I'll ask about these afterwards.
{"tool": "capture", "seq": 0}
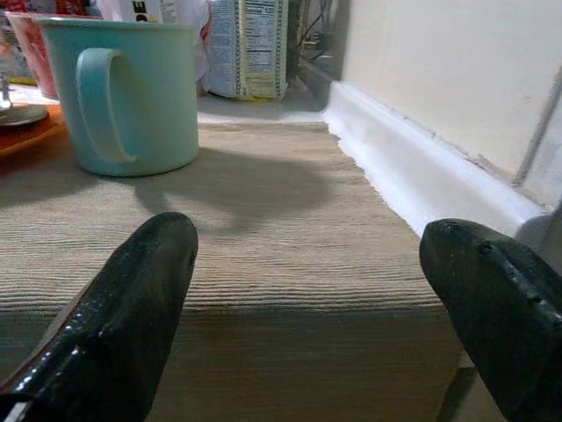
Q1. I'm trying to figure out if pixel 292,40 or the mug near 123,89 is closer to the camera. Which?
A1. The mug near 123,89.

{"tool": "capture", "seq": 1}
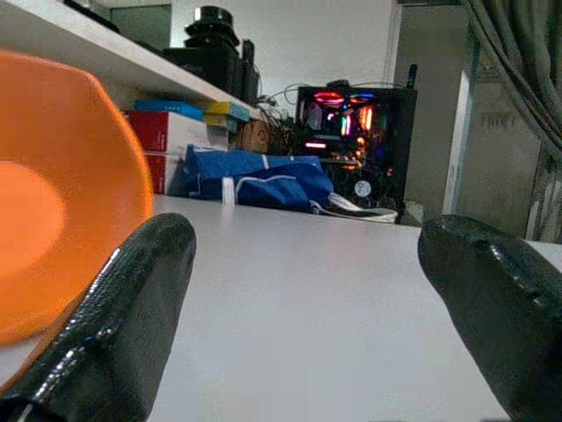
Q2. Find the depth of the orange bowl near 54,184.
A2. Around 9.8 inches.

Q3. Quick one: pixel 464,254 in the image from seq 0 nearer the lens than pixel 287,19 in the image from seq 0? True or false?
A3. True.

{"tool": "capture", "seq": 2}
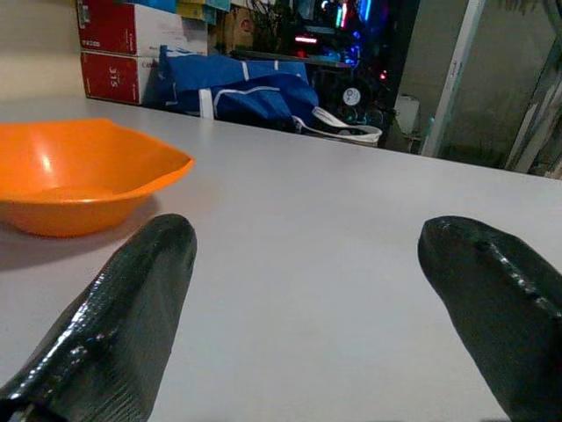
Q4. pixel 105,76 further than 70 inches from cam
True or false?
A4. False.

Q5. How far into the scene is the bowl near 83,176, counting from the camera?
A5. Around 13.8 inches.

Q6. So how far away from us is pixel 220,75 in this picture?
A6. Around 29.9 inches.

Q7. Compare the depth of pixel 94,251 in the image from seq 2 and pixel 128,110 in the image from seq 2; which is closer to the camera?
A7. Pixel 94,251 in the image from seq 2.

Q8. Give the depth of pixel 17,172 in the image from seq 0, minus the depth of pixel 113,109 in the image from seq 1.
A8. -1.8 inches.

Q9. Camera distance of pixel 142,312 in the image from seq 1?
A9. Around 2.5 inches.

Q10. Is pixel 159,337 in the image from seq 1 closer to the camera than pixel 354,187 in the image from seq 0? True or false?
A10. True.

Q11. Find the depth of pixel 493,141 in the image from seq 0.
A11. Around 5.4 inches.

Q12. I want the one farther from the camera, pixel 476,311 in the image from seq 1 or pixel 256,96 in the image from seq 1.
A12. Pixel 256,96 in the image from seq 1.

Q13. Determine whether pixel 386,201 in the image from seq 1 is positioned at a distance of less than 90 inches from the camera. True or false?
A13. True.

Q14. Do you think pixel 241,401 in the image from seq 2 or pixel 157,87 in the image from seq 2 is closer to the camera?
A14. Pixel 241,401 in the image from seq 2.

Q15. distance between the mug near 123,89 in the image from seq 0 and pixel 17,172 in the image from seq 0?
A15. Around 3.3 inches.

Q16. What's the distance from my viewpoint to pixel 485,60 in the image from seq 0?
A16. Around 5.5 inches.

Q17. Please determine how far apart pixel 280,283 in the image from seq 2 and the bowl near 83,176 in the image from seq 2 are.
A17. Around 9.0 inches.

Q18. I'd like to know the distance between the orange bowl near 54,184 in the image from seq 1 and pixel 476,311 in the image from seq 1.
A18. Around 10.5 inches.

